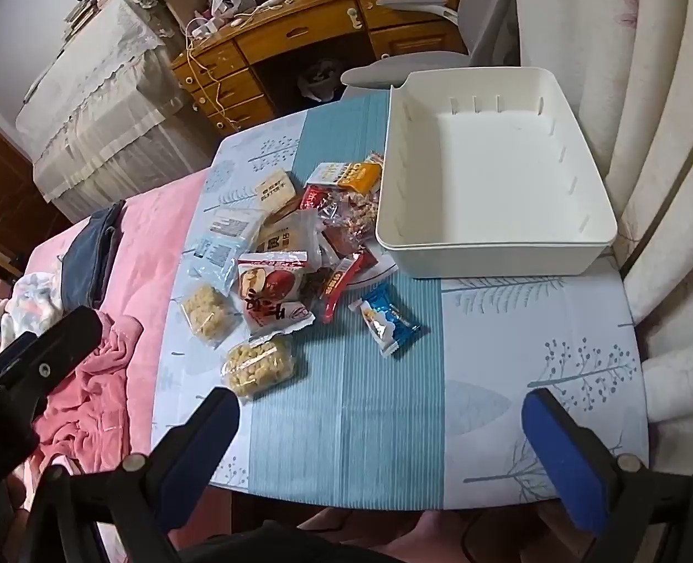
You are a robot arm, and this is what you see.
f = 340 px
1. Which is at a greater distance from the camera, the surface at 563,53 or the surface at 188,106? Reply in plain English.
Measured from the camera, the farther of the surface at 563,53 and the surface at 188,106 is the surface at 188,106.
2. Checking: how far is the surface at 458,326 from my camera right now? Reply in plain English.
From the viewpoint of this photo, the surface at 458,326 is 14.0 inches away.
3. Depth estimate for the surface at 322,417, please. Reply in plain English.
Measured from the camera, the surface at 322,417 is 14.3 inches away.
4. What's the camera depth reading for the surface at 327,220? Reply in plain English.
The surface at 327,220 appears at a camera distance of 17.5 inches.
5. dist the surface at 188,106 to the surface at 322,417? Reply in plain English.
From the surface at 188,106 to the surface at 322,417 it is 64.1 inches.
